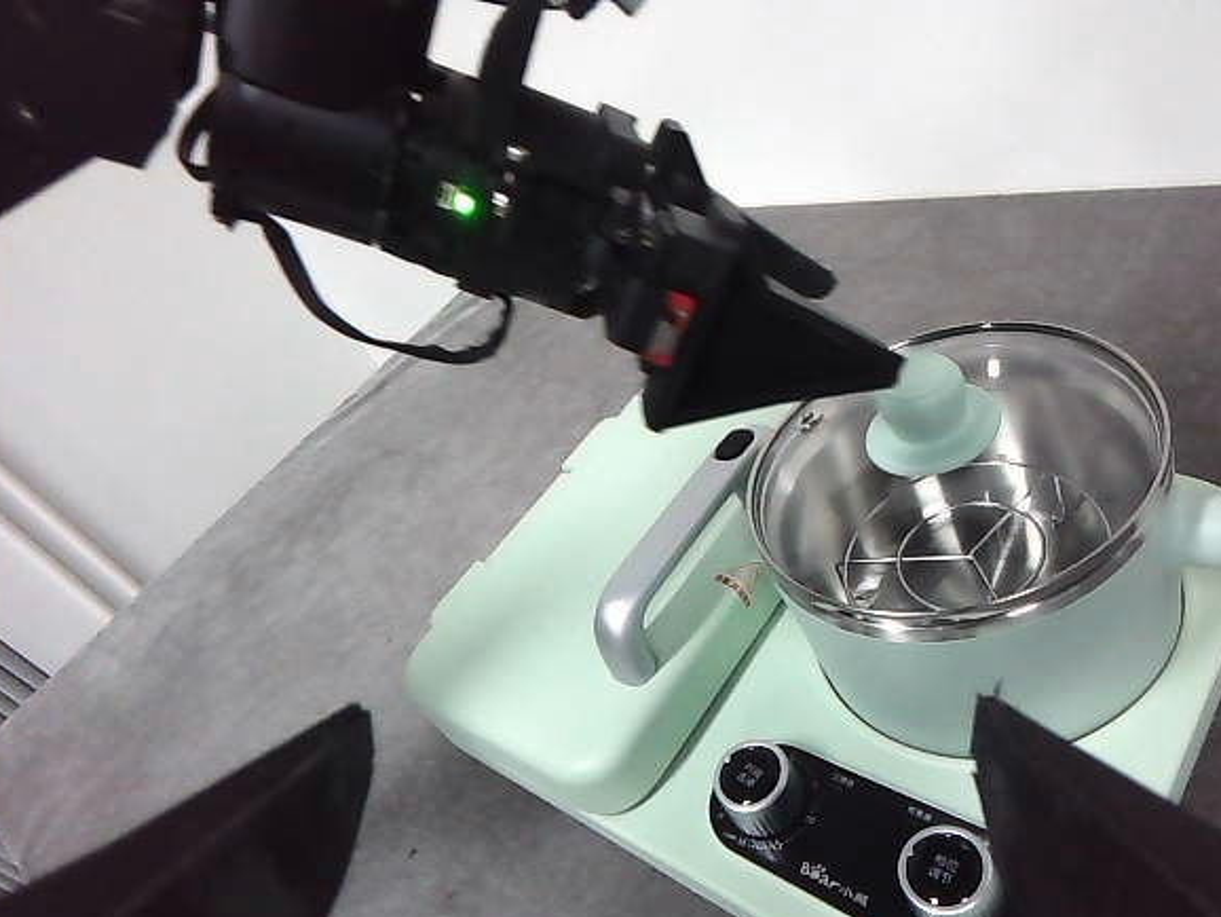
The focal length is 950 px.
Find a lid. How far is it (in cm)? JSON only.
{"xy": [996, 518], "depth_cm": 39.7}
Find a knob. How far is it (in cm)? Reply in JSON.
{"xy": [947, 877], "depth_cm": 33.0}
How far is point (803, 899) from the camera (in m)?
0.36
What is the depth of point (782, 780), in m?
0.38
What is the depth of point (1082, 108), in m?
0.68
